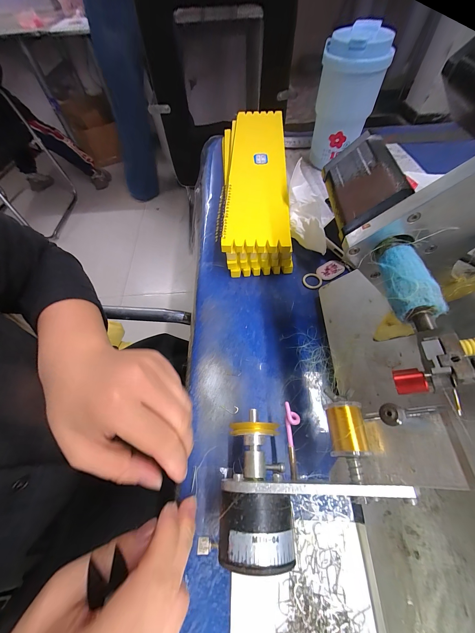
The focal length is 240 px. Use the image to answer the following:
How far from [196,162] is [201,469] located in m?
1.023

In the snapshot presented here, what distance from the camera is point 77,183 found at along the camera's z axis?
1498mm

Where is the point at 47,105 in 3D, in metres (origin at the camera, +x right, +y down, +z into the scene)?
(-0.948, -1.049, 1.188)

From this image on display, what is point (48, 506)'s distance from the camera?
0.616 feet

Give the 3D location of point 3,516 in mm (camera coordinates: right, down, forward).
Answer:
(-160, 137, 163)

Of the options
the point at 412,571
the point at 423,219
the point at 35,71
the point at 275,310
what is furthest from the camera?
the point at 35,71

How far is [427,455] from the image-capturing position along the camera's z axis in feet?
0.439

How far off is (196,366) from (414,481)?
191mm

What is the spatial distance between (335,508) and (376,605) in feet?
0.177

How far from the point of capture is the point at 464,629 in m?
0.127

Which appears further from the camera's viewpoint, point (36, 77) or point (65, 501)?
point (36, 77)

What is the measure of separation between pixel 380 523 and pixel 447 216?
7.96 inches

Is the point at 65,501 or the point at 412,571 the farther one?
the point at 65,501

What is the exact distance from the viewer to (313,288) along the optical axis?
0.297 meters

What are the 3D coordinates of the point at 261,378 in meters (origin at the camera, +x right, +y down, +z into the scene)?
(0.025, 0.064, 0.246)

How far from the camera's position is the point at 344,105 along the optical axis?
1.102 feet

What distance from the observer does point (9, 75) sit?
110.8 centimetres

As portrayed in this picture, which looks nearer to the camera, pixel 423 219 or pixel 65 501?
pixel 423 219

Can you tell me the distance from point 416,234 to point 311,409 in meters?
0.167

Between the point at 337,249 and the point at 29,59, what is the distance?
69.71 inches

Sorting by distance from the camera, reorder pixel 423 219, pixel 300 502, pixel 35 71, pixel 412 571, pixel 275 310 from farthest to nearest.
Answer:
pixel 35 71 > pixel 275 310 > pixel 300 502 > pixel 412 571 > pixel 423 219

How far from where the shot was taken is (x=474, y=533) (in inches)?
5.37

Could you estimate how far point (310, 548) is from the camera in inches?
6.97
